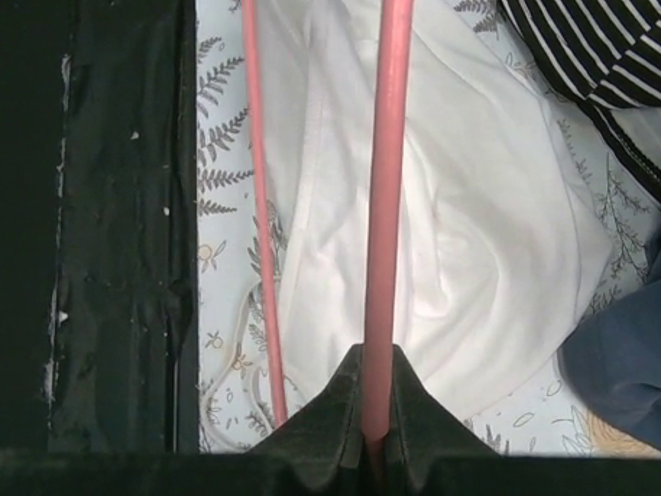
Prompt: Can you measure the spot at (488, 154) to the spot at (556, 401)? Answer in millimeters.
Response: 142 millimeters

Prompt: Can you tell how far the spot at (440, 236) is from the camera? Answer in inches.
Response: 12.6 inches

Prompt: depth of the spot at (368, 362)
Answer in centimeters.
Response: 8.9 centimeters

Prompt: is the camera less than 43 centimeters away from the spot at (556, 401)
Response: Yep

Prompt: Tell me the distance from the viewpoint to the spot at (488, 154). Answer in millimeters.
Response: 308 millimeters

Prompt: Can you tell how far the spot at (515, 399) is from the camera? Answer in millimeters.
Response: 303 millimeters

